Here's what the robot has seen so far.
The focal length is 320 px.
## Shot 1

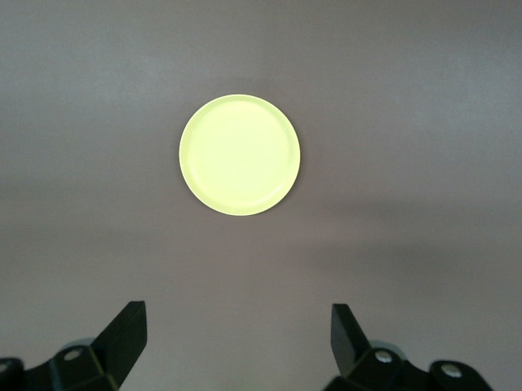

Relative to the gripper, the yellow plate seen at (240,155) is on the left.
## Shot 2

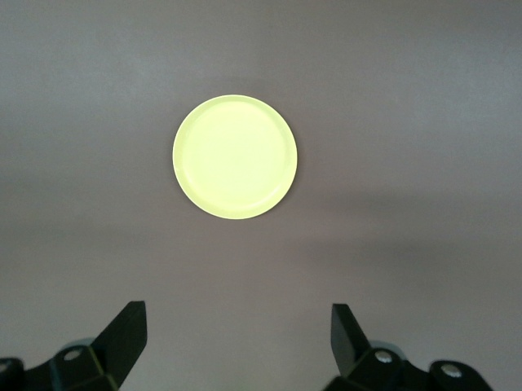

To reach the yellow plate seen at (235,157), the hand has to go left.
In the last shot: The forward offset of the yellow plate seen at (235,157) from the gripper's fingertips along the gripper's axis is 0.333 m.
